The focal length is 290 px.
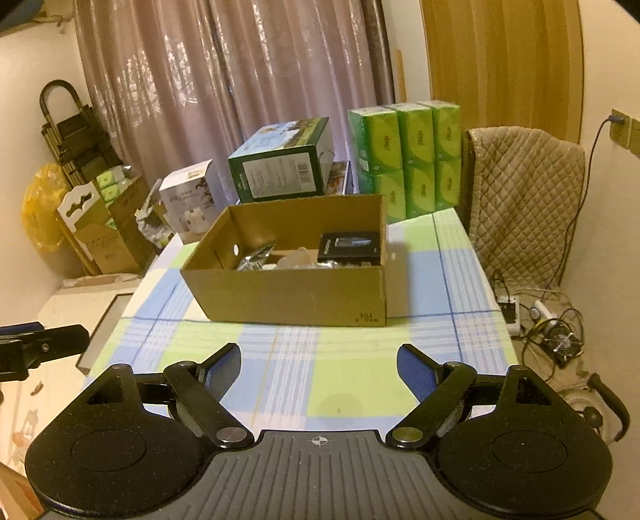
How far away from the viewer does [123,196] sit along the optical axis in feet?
3.89

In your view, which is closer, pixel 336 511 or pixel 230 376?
pixel 336 511

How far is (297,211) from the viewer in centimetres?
59.9

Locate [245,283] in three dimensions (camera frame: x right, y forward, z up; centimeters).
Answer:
(-11.4, 45.5, -0.9)

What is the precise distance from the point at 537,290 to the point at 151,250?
5.644ft

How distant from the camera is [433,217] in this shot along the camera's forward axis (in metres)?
0.69

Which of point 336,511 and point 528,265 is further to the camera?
point 528,265

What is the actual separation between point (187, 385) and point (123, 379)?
20mm

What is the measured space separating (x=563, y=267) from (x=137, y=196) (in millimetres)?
1882

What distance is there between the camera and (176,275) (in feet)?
2.26

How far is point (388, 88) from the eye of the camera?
1.26 m

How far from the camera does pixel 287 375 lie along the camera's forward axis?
1.440ft

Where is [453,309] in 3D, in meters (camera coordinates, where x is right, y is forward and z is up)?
(0.228, 0.475, -0.056)

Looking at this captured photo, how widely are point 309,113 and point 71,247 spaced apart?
1.51m

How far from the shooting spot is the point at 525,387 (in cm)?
7.1

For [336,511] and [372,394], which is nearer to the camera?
[336,511]

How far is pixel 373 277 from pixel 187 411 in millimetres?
357

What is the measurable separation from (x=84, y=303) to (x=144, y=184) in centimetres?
70.4

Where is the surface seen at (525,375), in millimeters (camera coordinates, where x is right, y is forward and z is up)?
(63, 72, -30)

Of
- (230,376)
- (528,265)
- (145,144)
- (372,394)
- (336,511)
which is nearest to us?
(336,511)

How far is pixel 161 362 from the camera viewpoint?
1.610 ft

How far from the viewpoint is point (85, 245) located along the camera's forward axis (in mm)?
1198

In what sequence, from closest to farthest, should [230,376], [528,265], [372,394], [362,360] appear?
[230,376], [372,394], [362,360], [528,265]
